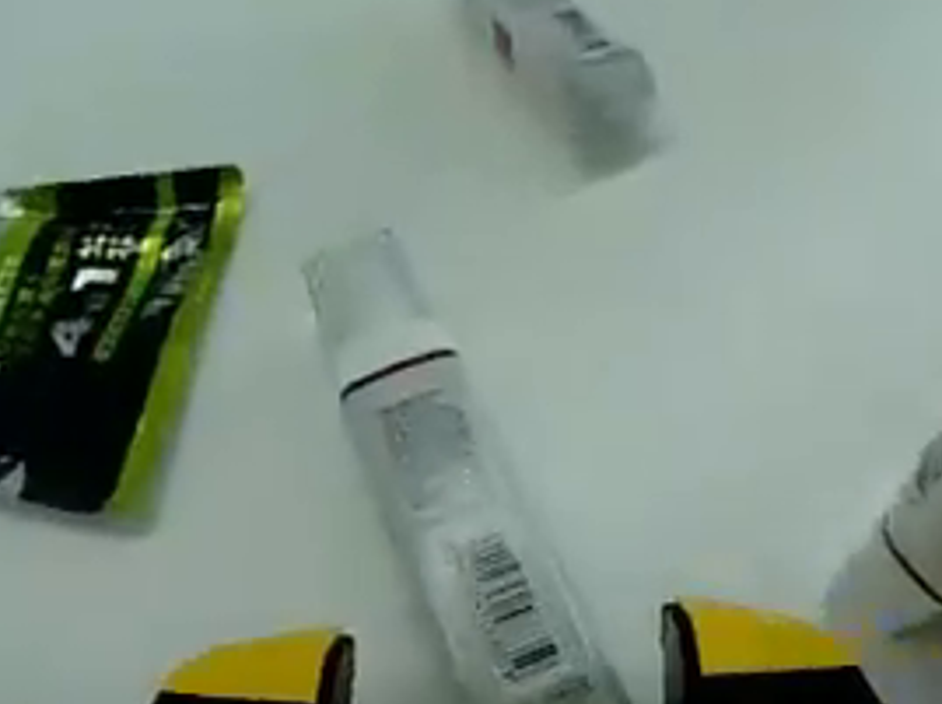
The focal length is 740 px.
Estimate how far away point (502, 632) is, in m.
0.115
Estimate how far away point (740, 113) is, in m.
0.237
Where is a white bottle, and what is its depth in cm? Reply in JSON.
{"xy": [541, 691], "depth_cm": 10.8}
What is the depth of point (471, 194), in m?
0.223
